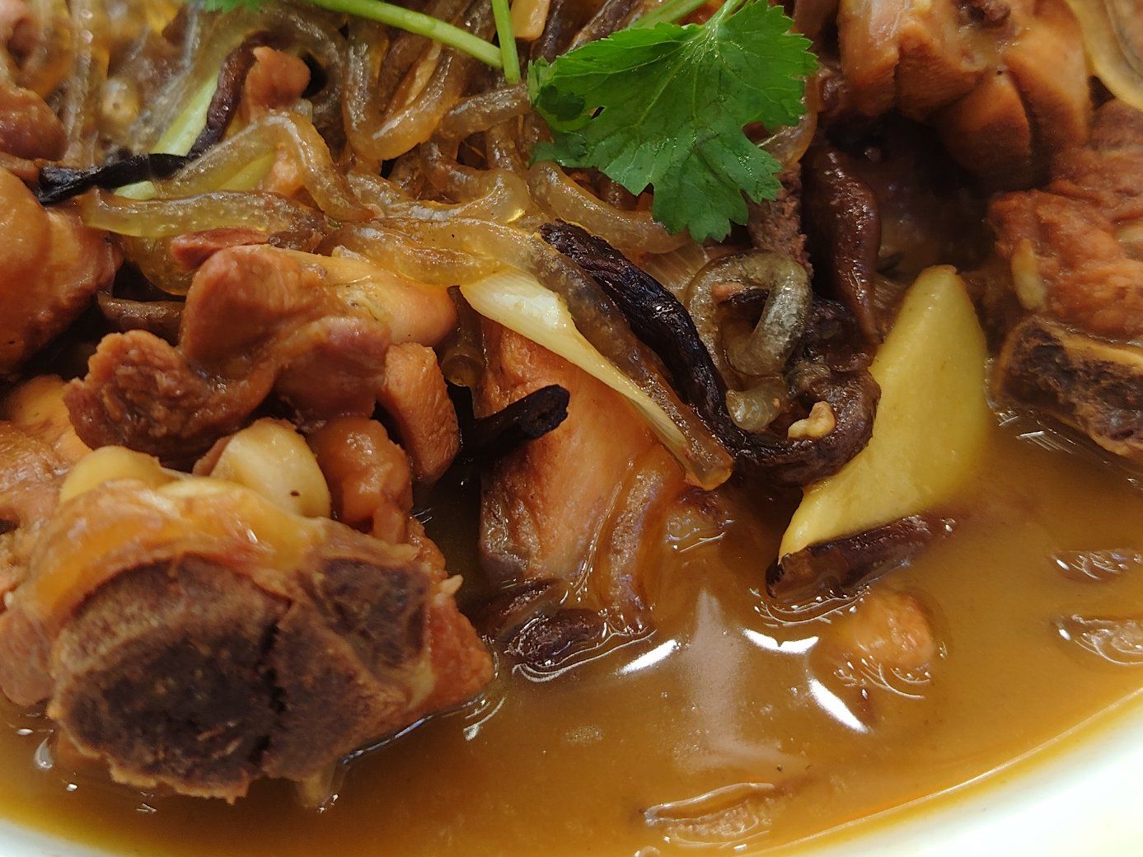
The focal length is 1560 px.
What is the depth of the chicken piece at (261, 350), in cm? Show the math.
Opposite edges: (64, 399), (455, 308)
Physical span: about 4.5 cm
Apparent span = sqrt((455 - 64)^2 + (399 - 308)^2) = 401 px
Depth = focal length * physical span / apparent span = 1560 * 4.5 / 401 = 17.5 cm
